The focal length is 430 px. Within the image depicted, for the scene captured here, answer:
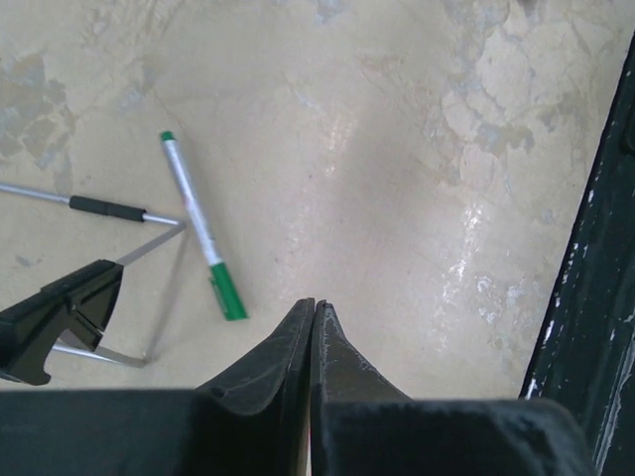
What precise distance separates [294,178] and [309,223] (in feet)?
0.119

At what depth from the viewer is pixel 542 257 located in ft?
1.053

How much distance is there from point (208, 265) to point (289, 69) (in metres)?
0.165

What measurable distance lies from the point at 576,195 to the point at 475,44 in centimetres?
14.9

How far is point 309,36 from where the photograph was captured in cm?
34.3

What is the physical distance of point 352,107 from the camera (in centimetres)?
33.5

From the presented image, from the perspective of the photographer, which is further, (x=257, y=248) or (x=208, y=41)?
(x=208, y=41)

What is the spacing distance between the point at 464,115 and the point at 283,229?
171mm

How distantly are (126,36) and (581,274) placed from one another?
399 millimetres

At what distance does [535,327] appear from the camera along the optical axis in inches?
12.31

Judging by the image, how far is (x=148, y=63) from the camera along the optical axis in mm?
336

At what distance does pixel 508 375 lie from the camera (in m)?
0.307

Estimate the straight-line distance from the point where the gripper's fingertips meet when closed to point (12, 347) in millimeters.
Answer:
104

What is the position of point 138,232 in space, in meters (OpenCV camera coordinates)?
(-0.130, -0.004, 0.316)

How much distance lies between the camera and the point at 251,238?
0.318 meters

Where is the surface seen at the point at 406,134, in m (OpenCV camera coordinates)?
(0.070, -0.081, 0.333)

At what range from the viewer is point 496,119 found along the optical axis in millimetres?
337

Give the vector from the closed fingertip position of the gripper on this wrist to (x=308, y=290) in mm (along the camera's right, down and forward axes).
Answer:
(-6, 13, 165)

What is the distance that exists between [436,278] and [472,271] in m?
0.029

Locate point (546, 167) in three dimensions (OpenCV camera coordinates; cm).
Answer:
(18.3, -5.7, 33.2)

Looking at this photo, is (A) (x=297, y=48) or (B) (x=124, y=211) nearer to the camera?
(B) (x=124, y=211)

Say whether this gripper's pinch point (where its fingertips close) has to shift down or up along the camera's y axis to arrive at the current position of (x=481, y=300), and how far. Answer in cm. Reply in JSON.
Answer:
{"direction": "down", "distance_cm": 2.2}

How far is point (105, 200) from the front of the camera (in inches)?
12.53

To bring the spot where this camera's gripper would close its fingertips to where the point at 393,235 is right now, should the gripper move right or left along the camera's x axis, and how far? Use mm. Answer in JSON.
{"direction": "right", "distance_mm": 59}
